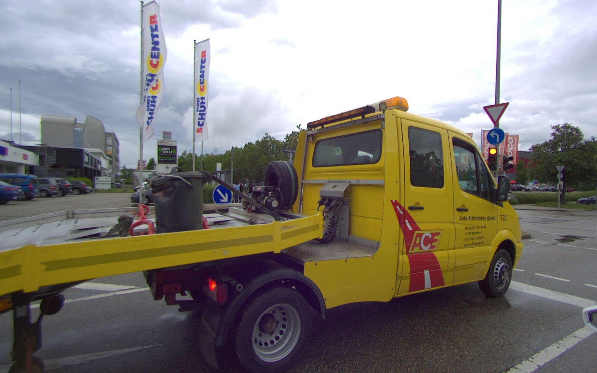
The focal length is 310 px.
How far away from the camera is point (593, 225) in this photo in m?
14.0

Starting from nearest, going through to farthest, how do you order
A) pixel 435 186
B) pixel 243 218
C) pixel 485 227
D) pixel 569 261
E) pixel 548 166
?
pixel 243 218 → pixel 435 186 → pixel 485 227 → pixel 569 261 → pixel 548 166

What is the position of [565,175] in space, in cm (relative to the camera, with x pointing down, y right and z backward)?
(-150, 3149, -3639)

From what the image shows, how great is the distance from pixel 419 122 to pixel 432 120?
1.05ft

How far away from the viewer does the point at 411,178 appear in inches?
132

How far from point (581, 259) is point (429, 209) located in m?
6.08

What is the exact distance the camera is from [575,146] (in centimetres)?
3772

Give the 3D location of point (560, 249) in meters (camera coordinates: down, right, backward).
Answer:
(1.55, 6.88, -8.12)

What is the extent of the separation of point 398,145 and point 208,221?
2.04m

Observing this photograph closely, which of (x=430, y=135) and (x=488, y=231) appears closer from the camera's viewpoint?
(x=430, y=135)

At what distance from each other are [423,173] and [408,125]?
0.63m

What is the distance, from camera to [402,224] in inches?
126

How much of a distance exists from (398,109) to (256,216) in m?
1.98

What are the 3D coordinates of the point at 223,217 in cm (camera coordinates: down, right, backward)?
(27, -75, -296)

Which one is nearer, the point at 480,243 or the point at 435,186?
the point at 435,186

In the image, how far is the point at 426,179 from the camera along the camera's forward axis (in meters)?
3.47

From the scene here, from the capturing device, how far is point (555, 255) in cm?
715

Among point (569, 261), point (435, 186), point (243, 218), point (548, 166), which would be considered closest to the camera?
point (243, 218)

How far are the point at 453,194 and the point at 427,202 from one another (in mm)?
505

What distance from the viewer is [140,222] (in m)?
2.48

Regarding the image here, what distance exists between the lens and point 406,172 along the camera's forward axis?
10.7 feet

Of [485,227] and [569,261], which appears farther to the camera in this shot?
[569,261]

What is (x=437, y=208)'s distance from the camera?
3536mm
